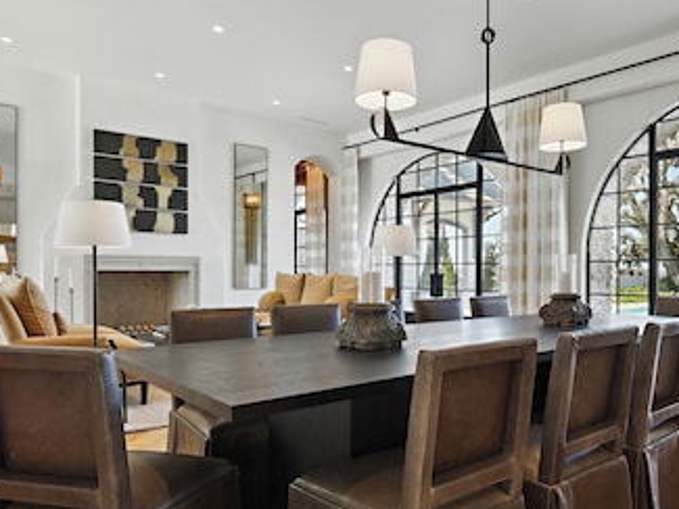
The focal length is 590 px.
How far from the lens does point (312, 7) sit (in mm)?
4762

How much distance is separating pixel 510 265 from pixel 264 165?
3.74 m

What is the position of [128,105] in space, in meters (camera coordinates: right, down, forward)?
(-2.43, -1.72, 7.21)

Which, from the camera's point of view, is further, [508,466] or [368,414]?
[368,414]

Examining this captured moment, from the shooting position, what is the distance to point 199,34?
5.46m

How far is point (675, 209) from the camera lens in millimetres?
5280

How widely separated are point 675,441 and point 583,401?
745mm

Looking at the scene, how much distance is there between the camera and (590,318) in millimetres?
3012

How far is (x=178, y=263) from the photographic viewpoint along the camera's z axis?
752cm

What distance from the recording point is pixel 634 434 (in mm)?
1926

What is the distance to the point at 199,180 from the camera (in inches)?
303

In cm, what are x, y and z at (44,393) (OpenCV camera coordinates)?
(-63, 30, 132)

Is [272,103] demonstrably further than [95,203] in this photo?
Yes

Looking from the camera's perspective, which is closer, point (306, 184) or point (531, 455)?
point (531, 455)

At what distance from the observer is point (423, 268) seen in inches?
320

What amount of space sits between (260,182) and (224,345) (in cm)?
606

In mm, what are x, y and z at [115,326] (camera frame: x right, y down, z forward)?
(-2755, 922, 7576)

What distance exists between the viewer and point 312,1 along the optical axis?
4.65 meters

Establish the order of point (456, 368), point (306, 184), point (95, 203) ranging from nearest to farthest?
point (456, 368) < point (95, 203) < point (306, 184)

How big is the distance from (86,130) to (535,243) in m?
5.11

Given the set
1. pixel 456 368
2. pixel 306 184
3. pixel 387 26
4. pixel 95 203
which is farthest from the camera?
pixel 306 184

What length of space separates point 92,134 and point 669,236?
6.20 meters

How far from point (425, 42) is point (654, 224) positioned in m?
2.78
